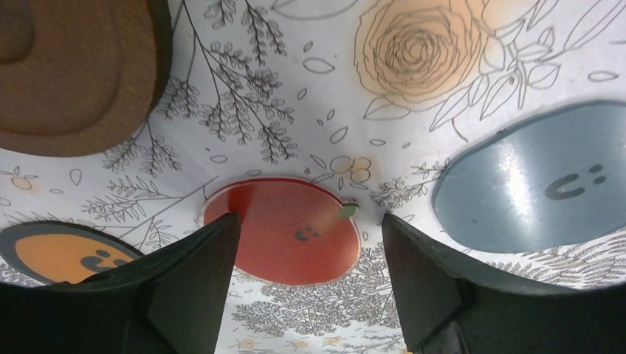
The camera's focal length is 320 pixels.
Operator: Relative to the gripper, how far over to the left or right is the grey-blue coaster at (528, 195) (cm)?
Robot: right 9.3
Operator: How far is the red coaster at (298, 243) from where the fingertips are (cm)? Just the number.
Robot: 2.2
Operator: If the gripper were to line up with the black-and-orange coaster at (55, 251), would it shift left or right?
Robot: left
